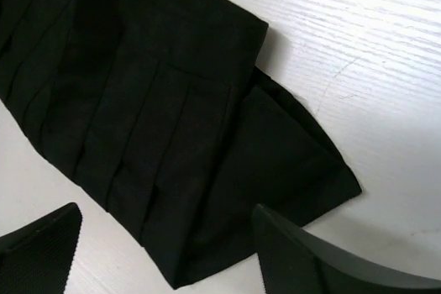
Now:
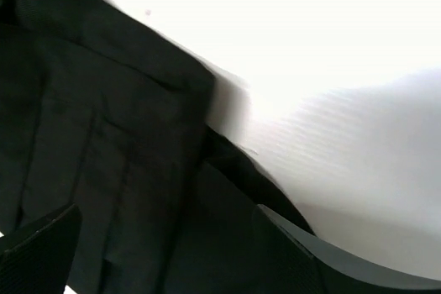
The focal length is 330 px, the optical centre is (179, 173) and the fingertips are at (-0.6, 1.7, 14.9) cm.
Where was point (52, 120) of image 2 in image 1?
[122, 68]
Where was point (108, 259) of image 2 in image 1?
[158, 184]
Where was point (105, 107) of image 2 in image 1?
[170, 55]
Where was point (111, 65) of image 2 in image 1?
[180, 20]
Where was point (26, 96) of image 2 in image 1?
[105, 46]
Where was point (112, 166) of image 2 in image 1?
[171, 103]
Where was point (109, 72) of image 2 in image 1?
[177, 26]
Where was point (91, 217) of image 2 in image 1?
[148, 148]
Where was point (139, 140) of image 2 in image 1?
[198, 79]
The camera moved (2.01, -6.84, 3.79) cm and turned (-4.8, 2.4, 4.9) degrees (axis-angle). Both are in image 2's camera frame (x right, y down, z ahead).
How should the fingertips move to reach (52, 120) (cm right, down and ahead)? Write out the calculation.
Same point in image 1: (122, 68)
Lens distortion: small
With the camera's turn undone = (122, 68) rotated by (4.8, -2.4, -4.9) degrees = (95, 42)
Disparity in y = 42 − 120 = -78 px
Pixels from centre = 42 − 173 = -131 px
Depth = (focal length × move down − pixels from centre × move ahead) / disparity = (330 × (-6.84) − (-131) × 3.79) / (-78) = (-2257.2 − (-496.49)) / (-78) = -1760.71 / (-78) = 22.6 cm
Right of the camera = (x − centre x) × depth / focal length = (52 − 179) × 22.6 / 330 = -8.7 cm
Down from the camera = (y − centre y) × depth / focal length = (120 − 173) × 22.6 / 330 = -3.6 cm
Offset = (right, down, depth) − fingertips = (-8.7, -3.6, 22.6) − (-0.6, 1.7, 14.9) = (-8.1, -5.3, 7.7) cm
Between the fingers? no
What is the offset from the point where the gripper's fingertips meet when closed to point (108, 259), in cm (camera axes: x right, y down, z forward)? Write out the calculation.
Same point in image 1: (158, 184)
Lens distortion: small
With the camera's turn undone = (158, 184) rotated by (4.8, -2.4, -4.9) degrees = (144, 159)
Disparity in y = 159 − 259 = -100 px
Pixels from centre = 159 − 173 = -14 px
Depth = (focal length × move down − pixels from centre × move ahead) / disparity = (330 × (-6.84) − (-14) × 3.79) / (-100) = (-2257.2 − (-53.06)) / (-100) = -2204.14 / (-100) = 22.0 cm
Right of the camera = (x − centre x) × depth / focal length = (108 − 179) × 22.0 / 330 = -4.7 cm
Down from the camera = (y − centre y) × depth / focal length = (259 − 173) × 22.0 / 330 = 5.7 cm
Offset = (right, down, depth) − fingertips = (-4.7, 5.7, 22.0) − (-0.6, 1.7, 14.9) = (-4.1, 4.0, 7.1) cm
Between the fingers? no
